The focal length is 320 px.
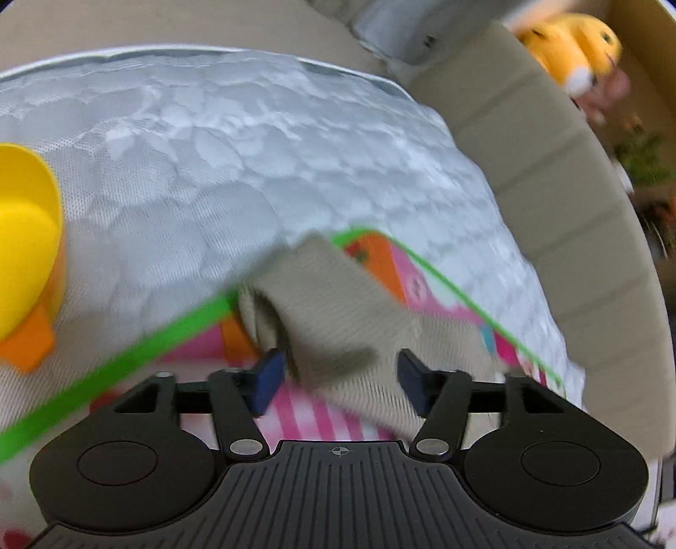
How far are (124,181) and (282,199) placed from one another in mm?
152

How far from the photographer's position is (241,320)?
19.7cm

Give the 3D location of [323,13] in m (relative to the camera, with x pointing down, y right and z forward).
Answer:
(-1.126, -0.076, 0.980)

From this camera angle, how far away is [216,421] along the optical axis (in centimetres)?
7.0

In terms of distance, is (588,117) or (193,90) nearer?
(193,90)

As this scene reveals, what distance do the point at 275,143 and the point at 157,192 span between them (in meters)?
0.16

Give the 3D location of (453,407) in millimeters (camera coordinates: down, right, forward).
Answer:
(35, 31, 77)

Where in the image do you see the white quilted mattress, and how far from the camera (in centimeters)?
(254,161), 29.3 centimeters

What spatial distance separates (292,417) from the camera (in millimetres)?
192

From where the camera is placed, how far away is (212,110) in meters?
0.28

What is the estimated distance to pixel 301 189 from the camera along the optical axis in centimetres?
32.1

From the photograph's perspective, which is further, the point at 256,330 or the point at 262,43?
the point at 262,43

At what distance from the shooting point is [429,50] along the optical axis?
3.370 ft

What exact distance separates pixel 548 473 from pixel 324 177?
0.35m

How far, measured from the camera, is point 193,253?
0.711ft

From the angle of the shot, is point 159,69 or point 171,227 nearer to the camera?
point 171,227

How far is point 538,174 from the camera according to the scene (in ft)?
1.95

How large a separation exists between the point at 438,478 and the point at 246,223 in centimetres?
24.8

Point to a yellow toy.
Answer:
[25, 237]
